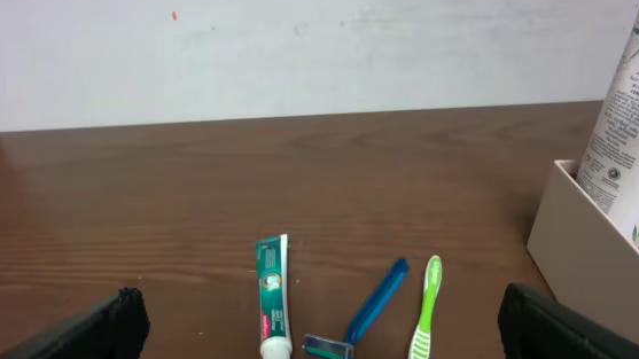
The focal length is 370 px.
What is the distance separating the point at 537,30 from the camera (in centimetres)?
54.3

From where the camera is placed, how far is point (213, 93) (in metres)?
0.590

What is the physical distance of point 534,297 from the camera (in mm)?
86

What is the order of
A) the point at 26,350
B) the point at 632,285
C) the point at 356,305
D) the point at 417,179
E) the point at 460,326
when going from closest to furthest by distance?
the point at 26,350, the point at 632,285, the point at 460,326, the point at 356,305, the point at 417,179

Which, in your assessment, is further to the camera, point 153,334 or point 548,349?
point 153,334

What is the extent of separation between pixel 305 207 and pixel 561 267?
237 millimetres

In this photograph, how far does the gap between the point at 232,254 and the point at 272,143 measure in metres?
0.220

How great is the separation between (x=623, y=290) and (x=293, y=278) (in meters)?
0.226

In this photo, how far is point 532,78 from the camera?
586 millimetres

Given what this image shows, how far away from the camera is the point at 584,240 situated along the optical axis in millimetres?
252

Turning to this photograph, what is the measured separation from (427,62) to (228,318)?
1.519ft

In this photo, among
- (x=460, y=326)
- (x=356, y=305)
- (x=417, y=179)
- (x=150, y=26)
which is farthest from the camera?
(x=150, y=26)

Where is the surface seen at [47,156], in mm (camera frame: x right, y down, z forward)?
(-400, -34, 535)

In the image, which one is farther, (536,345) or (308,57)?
(308,57)

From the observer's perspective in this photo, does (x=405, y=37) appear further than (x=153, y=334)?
Yes

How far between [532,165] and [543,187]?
0.047 meters

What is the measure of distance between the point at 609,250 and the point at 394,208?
0.198 m

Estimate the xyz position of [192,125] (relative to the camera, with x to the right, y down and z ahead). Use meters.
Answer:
(-0.208, -0.088, 0.602)

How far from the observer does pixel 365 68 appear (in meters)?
0.572

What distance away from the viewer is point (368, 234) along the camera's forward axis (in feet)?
1.201

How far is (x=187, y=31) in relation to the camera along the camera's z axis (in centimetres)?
53.5

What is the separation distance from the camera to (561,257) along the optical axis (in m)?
0.281

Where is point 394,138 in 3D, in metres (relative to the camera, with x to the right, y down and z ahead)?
(0.106, -0.059, 0.536)
